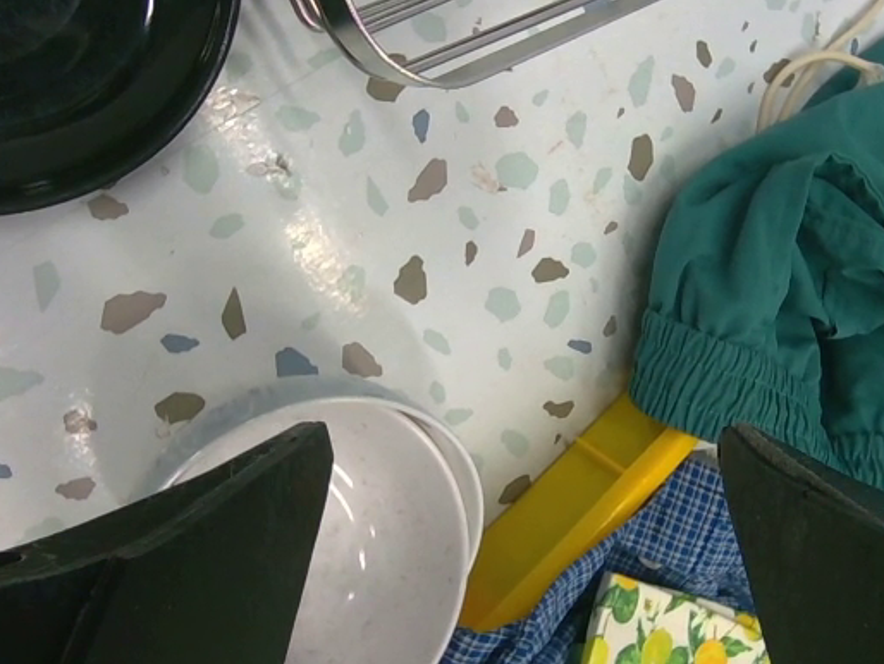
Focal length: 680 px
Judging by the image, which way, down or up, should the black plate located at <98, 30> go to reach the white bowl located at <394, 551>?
down
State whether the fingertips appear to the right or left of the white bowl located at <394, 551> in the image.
right
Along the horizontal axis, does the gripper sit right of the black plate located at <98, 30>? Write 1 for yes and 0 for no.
1
